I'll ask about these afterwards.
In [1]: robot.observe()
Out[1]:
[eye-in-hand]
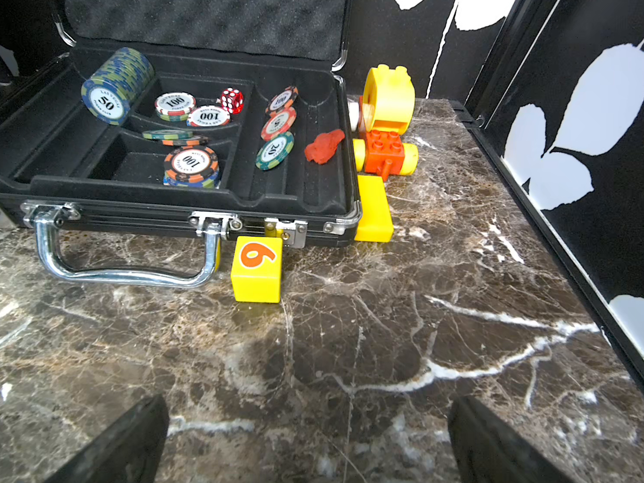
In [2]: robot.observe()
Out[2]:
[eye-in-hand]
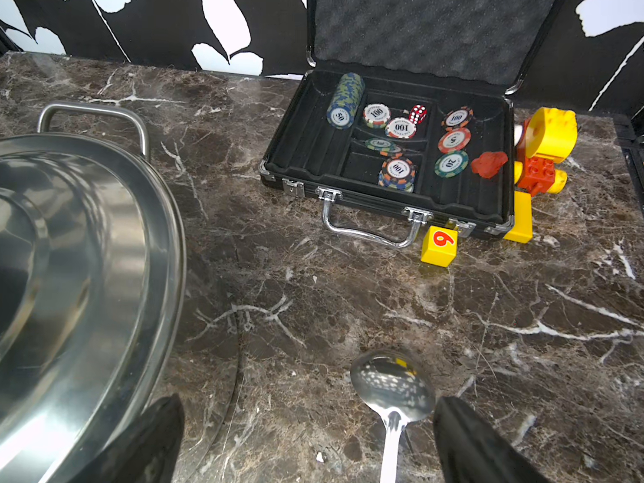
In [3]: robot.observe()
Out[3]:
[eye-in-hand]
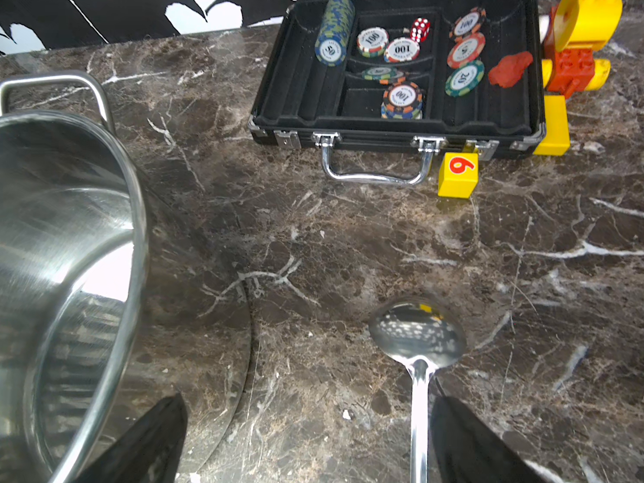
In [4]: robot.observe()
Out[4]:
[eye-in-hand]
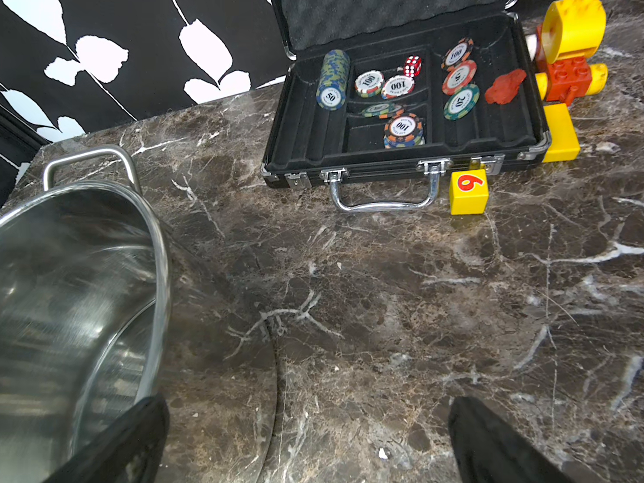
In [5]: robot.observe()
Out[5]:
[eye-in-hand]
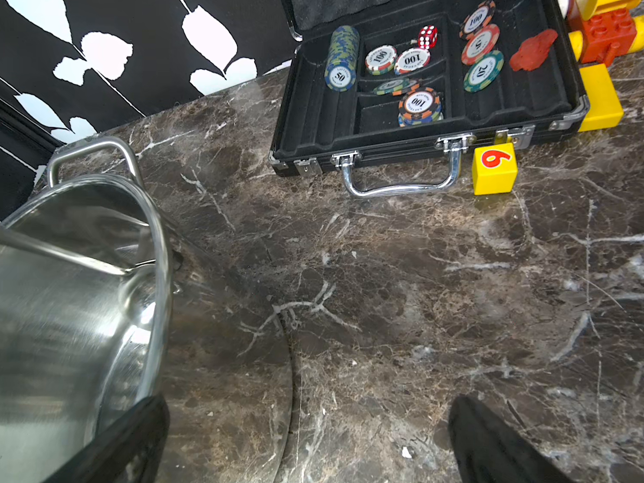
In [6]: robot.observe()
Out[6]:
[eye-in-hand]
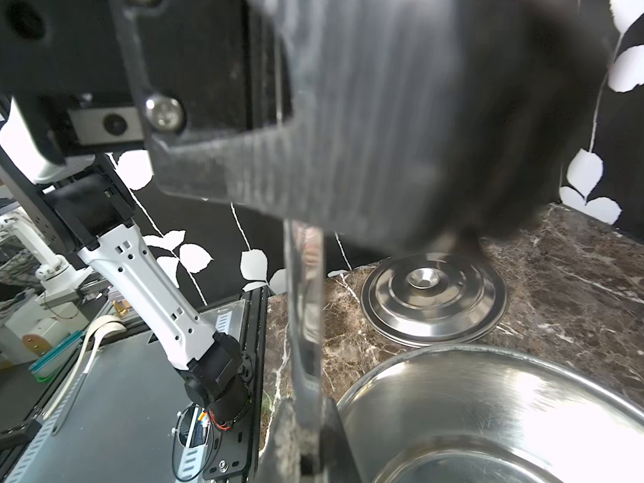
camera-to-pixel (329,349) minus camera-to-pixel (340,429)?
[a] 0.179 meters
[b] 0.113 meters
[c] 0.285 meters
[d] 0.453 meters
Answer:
d
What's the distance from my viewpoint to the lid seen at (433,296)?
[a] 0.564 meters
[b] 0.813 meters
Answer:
a
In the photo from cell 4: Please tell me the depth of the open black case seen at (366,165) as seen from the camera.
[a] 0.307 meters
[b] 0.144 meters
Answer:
a
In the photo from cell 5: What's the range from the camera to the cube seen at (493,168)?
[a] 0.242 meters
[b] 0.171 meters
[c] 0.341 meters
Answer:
a
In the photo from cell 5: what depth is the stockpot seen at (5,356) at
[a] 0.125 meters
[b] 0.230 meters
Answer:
b
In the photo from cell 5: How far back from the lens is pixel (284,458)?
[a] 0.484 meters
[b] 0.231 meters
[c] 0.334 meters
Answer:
b
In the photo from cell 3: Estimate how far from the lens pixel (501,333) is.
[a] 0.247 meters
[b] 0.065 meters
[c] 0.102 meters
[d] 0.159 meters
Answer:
a
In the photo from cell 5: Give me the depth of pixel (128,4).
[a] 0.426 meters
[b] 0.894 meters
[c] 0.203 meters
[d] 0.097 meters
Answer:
a
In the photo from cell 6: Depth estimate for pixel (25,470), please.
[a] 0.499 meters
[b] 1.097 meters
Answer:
a
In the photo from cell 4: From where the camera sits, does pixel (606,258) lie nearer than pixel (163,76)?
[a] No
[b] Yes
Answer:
b
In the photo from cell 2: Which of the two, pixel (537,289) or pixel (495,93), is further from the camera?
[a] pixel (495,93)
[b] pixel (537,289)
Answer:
a
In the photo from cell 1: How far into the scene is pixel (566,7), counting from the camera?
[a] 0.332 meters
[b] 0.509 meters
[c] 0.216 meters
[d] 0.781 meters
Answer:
a
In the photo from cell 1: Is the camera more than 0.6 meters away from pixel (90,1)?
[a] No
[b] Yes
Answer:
a
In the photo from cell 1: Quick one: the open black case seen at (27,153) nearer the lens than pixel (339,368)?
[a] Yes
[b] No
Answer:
b
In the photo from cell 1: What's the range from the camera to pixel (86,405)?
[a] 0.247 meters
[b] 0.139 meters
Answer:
b
